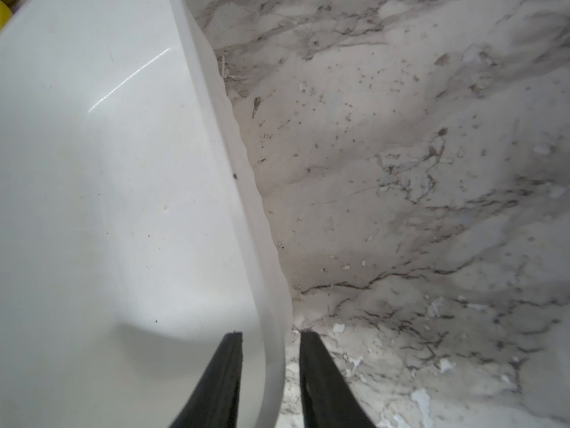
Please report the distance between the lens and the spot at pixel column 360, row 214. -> Somewhere near 5.2 inches.
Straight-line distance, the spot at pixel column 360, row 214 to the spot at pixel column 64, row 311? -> About 7.1 inches, straight-line.
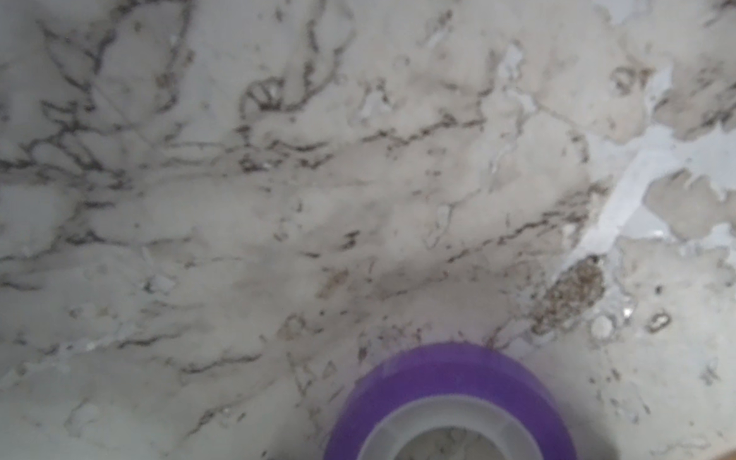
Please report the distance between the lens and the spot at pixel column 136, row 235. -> Somewhere near 3.7 inches.
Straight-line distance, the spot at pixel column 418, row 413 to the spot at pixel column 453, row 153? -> About 2.0 inches, straight-line.
